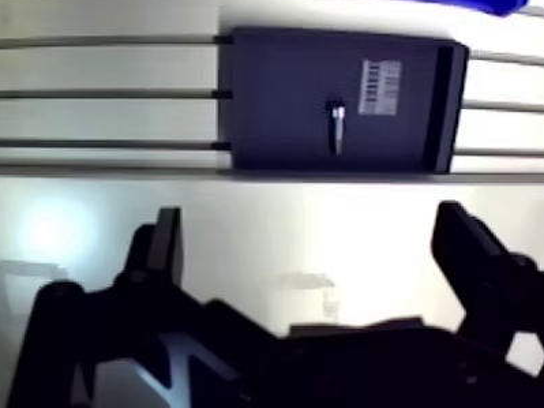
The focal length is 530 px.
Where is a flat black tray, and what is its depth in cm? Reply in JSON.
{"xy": [277, 100], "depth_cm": 46.6}
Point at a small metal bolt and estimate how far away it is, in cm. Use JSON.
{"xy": [334, 124], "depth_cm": 46.5}
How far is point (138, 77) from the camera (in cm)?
46.5
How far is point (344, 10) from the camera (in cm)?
43.8
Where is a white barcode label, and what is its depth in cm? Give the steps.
Location: (378, 86)
Endpoints: (377, 115), (383, 60)
Apparent size = sqrt((383 - 377)**2 + (115 - 60)**2) = 55 px
True size ~ 5.1 cm
Distance from the camera = focal length * true size / apparent size = 530 * 5.1 / 55 = 49.1 cm
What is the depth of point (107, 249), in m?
0.52
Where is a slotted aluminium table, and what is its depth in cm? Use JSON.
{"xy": [52, 59], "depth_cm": 45.9}
